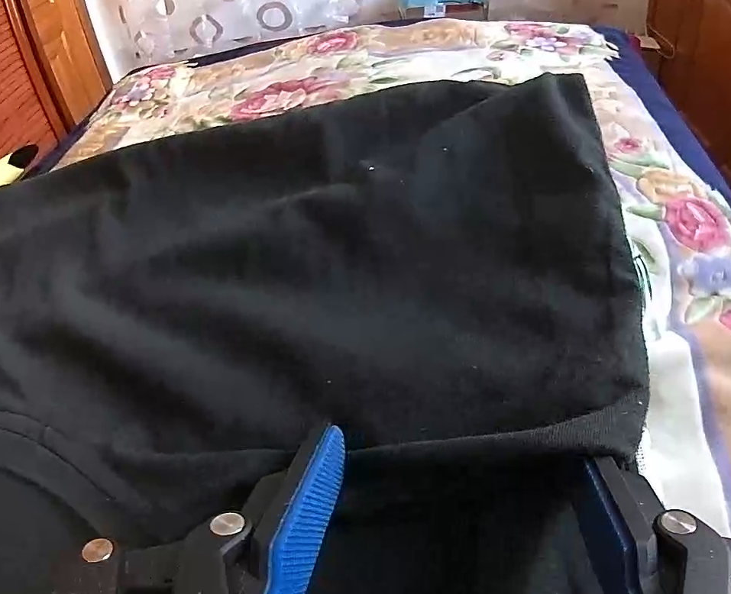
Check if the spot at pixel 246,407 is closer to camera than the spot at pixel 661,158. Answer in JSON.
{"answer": true}
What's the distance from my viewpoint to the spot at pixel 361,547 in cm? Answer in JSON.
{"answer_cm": 12.3}
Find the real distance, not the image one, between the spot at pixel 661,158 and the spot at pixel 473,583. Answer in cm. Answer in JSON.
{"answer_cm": 72.8}
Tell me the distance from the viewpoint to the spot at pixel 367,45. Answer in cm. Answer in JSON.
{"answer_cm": 104.3}
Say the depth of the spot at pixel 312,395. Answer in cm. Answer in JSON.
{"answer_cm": 14.7}
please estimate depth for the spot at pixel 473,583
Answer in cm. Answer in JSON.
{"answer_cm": 10.7}
